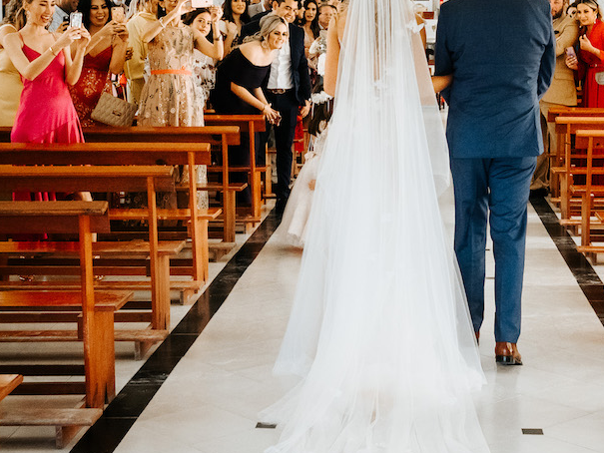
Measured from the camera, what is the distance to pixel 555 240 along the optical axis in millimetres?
6681

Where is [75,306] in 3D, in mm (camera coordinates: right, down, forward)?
(-803, 282, 3967)

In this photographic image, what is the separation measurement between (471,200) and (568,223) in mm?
3020

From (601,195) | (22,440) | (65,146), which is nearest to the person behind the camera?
(22,440)

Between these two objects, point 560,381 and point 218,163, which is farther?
point 218,163

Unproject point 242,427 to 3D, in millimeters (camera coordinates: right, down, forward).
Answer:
(-195, 670, 3687)

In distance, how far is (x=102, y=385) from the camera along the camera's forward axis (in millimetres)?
3856

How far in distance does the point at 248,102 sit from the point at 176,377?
3365 millimetres

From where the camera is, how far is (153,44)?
20.8 feet

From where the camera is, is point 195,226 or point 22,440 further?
point 195,226

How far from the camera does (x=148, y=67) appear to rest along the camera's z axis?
21.3 ft

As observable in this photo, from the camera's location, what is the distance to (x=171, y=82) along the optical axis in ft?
21.1

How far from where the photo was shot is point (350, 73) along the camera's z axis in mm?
3681

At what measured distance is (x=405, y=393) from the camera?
3.41 metres

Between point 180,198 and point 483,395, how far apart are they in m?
3.38

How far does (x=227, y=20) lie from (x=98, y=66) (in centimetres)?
334

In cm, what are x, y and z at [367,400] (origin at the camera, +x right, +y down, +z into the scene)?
(21, 55, 345)

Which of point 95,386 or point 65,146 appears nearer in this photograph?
point 95,386

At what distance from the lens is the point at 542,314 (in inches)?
196

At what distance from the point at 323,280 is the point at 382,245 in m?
0.39

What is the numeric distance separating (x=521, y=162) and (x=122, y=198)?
11.1 ft

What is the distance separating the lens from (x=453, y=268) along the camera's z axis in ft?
12.2

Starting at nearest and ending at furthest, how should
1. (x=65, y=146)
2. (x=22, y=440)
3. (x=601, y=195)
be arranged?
(x=22, y=440) < (x=65, y=146) < (x=601, y=195)
